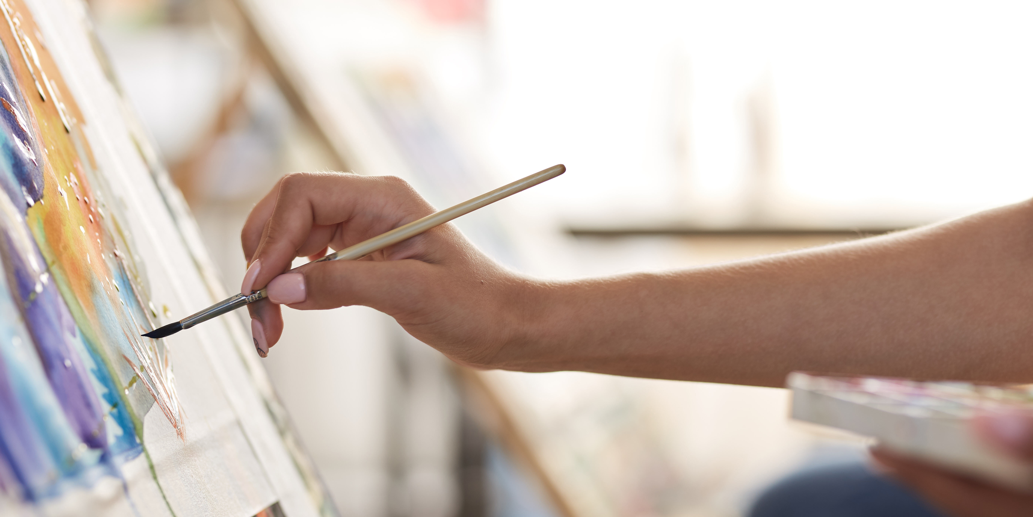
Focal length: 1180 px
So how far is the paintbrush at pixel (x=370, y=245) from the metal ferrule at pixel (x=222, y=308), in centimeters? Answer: 6.6
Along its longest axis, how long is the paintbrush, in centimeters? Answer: 19.3
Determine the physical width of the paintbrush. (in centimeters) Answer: 0.5
